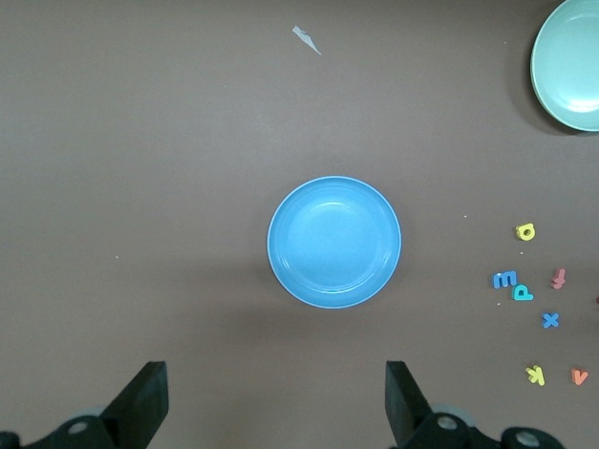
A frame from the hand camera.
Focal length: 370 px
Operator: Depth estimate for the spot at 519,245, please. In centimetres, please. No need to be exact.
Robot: 58
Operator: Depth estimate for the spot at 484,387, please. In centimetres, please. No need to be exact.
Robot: 60
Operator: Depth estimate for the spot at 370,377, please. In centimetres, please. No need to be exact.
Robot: 60
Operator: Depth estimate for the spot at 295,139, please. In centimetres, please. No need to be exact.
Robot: 55
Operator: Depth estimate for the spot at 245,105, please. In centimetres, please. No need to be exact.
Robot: 54
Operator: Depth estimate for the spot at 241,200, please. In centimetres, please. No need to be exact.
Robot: 56
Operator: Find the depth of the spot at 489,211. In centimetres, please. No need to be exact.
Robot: 57
